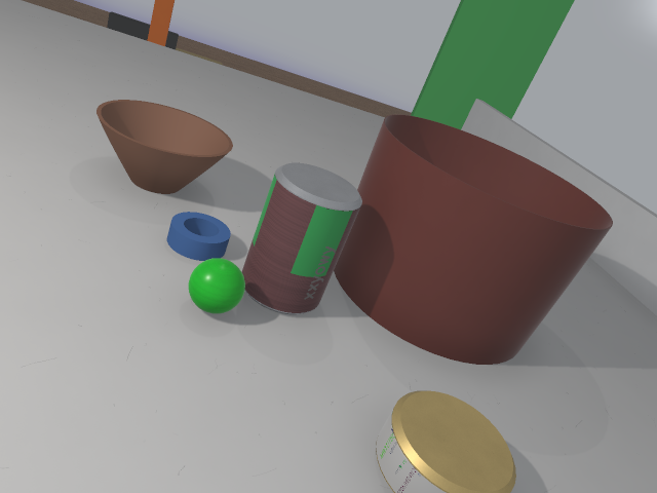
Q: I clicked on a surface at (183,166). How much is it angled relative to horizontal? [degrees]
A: 58
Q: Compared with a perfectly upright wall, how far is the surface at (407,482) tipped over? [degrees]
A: 0
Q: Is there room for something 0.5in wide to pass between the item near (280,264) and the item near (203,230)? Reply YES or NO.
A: YES.
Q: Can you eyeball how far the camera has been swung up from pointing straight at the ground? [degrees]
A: 64
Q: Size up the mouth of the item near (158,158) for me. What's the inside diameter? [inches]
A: 5.0
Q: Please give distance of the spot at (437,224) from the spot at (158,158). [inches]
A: 10.3
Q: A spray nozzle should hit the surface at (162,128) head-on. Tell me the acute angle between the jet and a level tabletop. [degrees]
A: 33
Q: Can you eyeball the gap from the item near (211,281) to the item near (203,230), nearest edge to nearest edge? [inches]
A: 1.7
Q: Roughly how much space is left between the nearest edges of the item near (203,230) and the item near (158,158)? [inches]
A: 1.8
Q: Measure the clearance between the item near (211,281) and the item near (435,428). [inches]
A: 5.5
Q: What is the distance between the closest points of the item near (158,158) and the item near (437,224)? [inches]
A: 5.4
